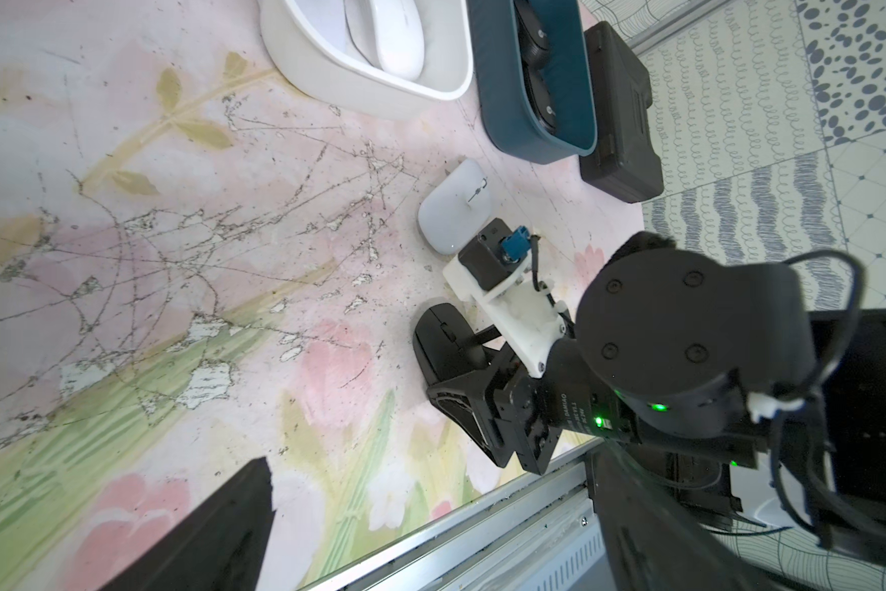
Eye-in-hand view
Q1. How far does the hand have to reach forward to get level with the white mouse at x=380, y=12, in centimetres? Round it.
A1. 28

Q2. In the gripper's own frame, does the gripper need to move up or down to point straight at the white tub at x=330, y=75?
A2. up

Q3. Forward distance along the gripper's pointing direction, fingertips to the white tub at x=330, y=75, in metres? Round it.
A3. 0.20

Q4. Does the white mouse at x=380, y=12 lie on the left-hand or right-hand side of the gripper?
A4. left

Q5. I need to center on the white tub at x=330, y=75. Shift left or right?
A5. left

